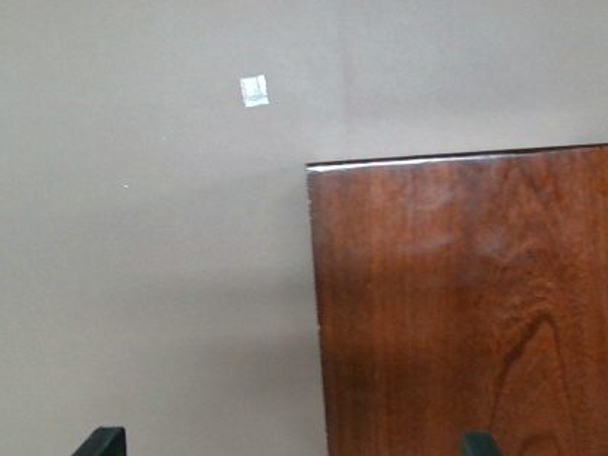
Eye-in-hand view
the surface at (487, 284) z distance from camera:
38 centimetres
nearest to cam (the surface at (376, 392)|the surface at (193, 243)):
the surface at (376, 392)
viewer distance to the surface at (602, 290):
38 centimetres
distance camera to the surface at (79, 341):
62 centimetres
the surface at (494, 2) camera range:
56 centimetres
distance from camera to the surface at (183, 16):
57 centimetres
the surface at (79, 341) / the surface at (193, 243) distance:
17 centimetres
